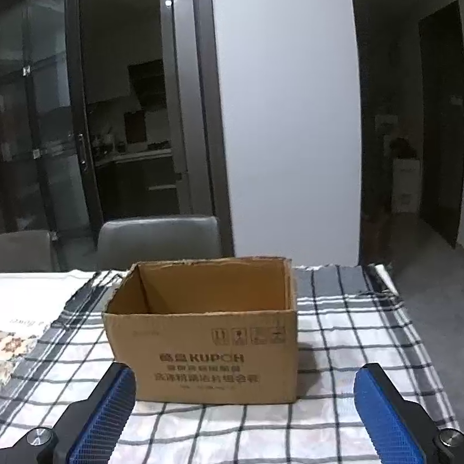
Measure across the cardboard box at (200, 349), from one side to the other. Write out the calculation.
Real span ≈ 20.3 cm
Edge pixels: (198, 260), (202, 402)
Apparent span = √((202 - 198)² + (402 - 260)²) = 142 px
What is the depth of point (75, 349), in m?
0.57
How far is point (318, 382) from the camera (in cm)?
46.5
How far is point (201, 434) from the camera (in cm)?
39.8
